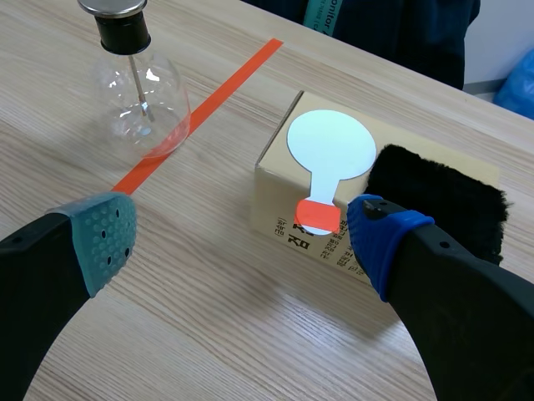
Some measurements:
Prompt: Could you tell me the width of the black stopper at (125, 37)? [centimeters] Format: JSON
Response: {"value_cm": 3.6}

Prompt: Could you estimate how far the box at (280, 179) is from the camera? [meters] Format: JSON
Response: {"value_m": 0.242}

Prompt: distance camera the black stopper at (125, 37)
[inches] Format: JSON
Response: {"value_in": 10.2}

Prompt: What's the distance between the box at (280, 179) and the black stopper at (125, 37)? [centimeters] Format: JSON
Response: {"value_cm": 17.0}

